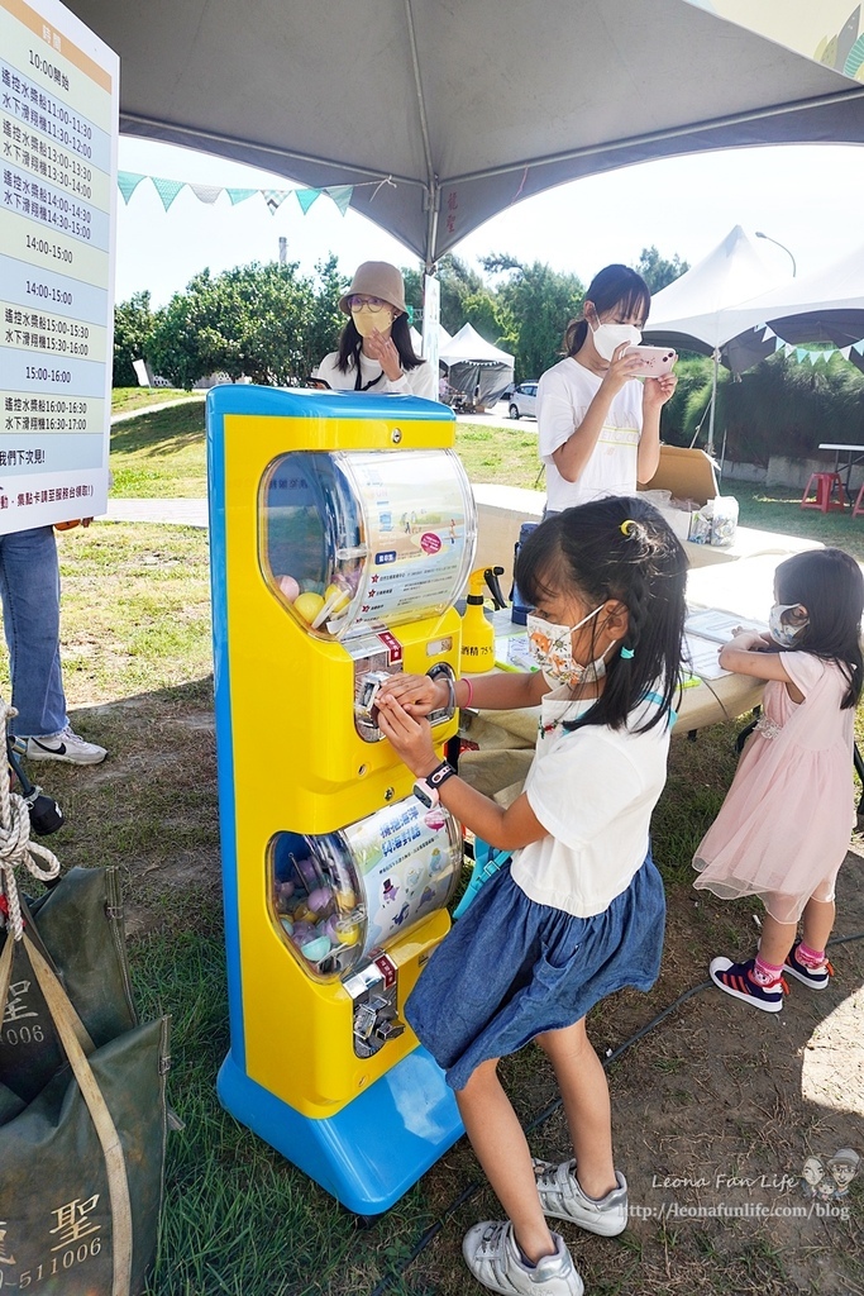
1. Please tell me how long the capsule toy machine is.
1.33 m
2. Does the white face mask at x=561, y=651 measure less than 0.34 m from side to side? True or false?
true
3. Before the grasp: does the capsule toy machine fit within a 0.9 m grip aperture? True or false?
true
